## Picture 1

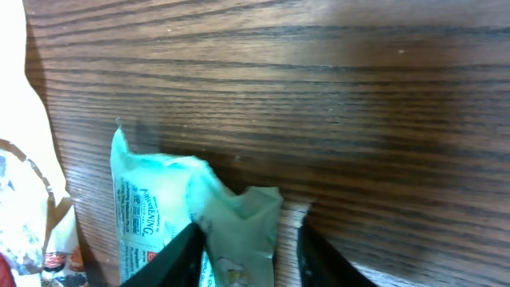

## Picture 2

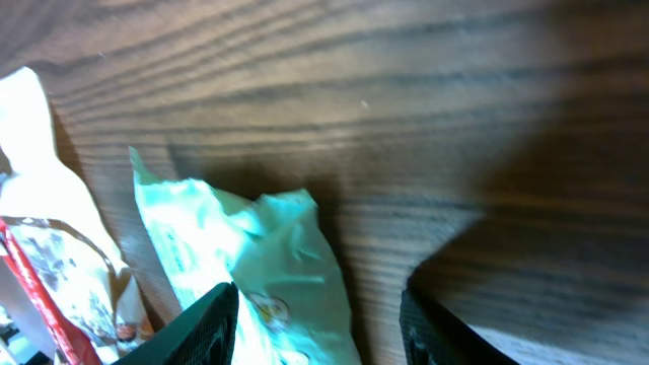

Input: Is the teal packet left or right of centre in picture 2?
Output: left
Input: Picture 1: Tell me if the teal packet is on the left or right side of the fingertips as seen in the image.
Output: left
